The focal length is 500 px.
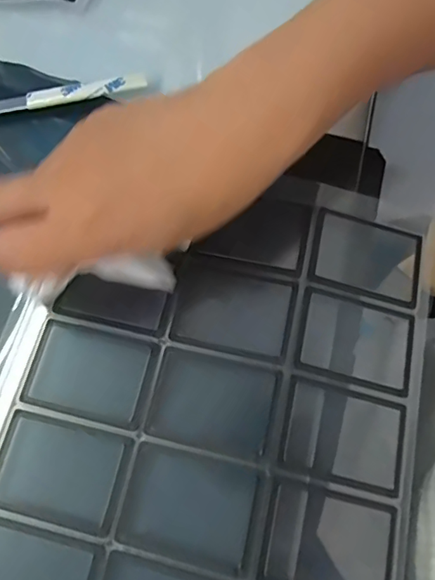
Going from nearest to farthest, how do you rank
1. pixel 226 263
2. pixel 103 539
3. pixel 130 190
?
1. pixel 130 190
2. pixel 103 539
3. pixel 226 263

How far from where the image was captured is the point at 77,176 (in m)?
0.205

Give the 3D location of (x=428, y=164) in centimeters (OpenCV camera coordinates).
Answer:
(30.1, -18.0, 71.6)

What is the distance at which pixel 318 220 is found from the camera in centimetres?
27.4

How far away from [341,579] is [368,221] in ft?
0.863

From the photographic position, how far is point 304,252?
26.8 cm

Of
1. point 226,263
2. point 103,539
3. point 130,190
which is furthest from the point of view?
point 226,263

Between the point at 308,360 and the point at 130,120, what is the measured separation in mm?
142

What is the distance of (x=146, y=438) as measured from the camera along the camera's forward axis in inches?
9.65

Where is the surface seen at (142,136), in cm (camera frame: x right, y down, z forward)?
(-3.2, -6.5, 20.9)

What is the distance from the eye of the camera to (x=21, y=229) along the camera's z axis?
0.213 meters

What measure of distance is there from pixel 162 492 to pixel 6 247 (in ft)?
0.462

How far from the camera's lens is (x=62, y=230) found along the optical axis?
20.9 cm

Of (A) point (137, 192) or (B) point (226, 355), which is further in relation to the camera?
(B) point (226, 355)

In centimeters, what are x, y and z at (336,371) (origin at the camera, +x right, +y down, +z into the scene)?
(5.9, 4.0, 25.5)

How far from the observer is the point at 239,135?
22.5 cm

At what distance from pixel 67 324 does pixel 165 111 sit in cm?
12.0

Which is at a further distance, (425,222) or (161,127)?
(425,222)

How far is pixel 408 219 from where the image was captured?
885mm

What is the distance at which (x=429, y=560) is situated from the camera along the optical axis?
272 mm

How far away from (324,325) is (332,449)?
0.060m

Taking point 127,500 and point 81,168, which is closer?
point 81,168

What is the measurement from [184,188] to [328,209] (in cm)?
9.9
